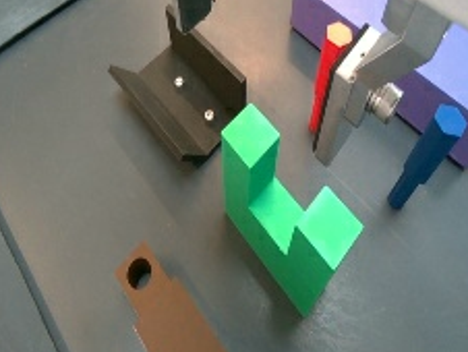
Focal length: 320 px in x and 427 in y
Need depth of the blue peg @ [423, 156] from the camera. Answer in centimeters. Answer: The camera is 25.0 cm from the blue peg @ [423, 156].
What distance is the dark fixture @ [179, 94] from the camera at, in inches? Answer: 14.3 in.
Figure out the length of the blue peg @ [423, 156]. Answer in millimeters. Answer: It's about 97 mm long.
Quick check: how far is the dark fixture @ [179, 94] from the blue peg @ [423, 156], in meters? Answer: They're about 0.244 m apart.
